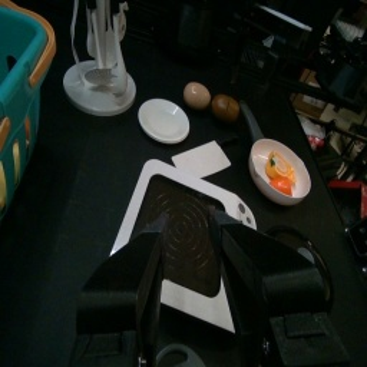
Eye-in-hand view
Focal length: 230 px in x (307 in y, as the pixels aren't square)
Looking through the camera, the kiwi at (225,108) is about 453 mm away.
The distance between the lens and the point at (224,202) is 315 mm.
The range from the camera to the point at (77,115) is 379 mm.
